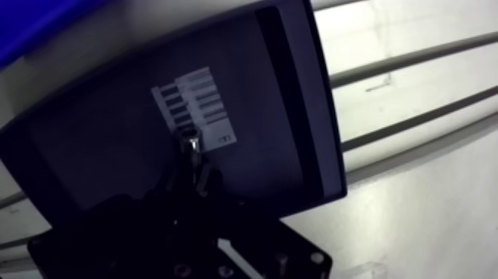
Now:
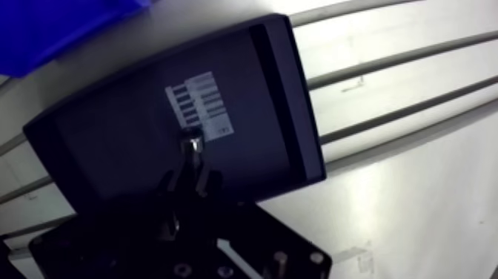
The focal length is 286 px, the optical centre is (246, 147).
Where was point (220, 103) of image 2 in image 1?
[220, 106]
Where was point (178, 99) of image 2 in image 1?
[167, 102]
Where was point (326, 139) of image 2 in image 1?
[346, 146]
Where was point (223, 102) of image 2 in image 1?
[223, 105]
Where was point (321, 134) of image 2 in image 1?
[340, 141]
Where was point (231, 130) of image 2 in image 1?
[234, 139]
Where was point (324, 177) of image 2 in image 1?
[345, 192]
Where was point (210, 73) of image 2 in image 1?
[207, 69]
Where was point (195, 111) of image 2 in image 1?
[189, 116]
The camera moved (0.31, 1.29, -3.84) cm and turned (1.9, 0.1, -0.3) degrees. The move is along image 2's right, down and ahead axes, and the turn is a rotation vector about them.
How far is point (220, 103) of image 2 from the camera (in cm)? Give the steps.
Match in image 1: (220, 106)
Lens distortion: small
With the camera's turn undone = (220, 106) rotated by (-1.9, -0.1, 0.3) degrees = (220, 115)
Disparity in y = 115 - 103 = 12 px
Pixels from centre = 115 - 147 = -32 px
Depth = (focal length · move down - pixels from centre · move ahead) / disparity = (286 · 1.29 - (-32) · (-3.84)) / 12 = (368.94 - 122.88) / 12 = 246.06 / 12 = 20.5 cm
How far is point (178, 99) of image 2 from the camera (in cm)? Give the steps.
Match in image 1: (167, 102)
Lens distortion: small
With the camera's turn undone = (167, 102) rotated by (-1.9, -0.1, 0.3) degrees = (167, 111)
Disparity in y = 111 - 99 = 12 px
Pixels from centre = 111 - 147 = -36 px
Depth = (focal length · move down - pixels from centre · move ahead) / disparity = (286 · 1.29 - (-36) · (-3.84)) / 12 = (368.94 - 138.24) / 12 = 230.7 / 12 = 19.2 cm
